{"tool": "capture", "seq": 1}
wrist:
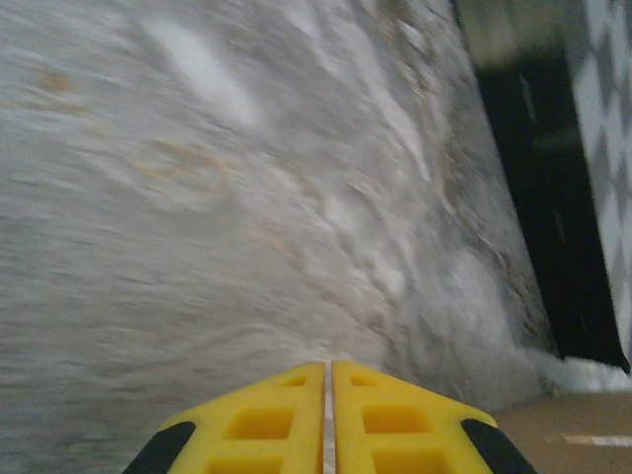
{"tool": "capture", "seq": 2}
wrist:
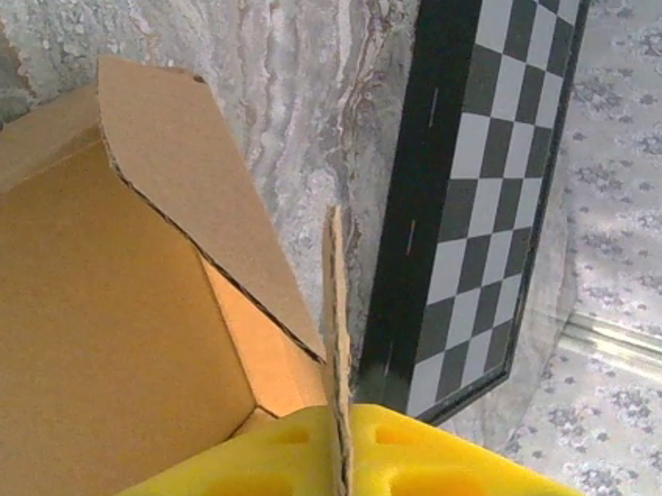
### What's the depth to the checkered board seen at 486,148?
Its depth is about 15.4 inches.

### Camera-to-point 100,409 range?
9.7 inches or so.

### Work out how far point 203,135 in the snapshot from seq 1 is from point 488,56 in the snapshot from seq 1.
It comes to 5.9 inches.

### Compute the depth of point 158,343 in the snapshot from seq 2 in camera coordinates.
10.2 inches.

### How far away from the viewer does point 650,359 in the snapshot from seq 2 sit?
33.0 inches from the camera.

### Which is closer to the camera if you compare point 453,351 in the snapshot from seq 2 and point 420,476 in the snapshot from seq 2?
Point 420,476 in the snapshot from seq 2 is closer.

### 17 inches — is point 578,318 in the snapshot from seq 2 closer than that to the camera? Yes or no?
No

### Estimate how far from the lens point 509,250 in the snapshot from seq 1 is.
Somewhere near 8.9 inches.

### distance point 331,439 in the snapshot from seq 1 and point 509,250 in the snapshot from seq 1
That's roughly 6.1 inches.

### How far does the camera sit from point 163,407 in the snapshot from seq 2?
Roughly 10.7 inches.

